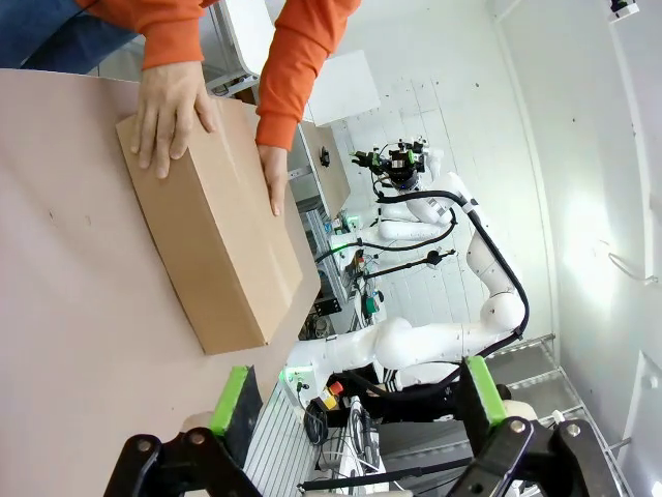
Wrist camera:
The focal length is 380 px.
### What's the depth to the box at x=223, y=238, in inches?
17.9 in

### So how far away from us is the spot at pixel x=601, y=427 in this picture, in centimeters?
257.1 cm

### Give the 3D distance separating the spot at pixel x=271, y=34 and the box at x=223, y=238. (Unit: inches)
51.9 in

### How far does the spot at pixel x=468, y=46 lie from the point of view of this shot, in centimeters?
285.8 cm

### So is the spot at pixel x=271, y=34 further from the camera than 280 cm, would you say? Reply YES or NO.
NO

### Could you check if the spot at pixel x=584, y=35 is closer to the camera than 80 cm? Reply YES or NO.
NO

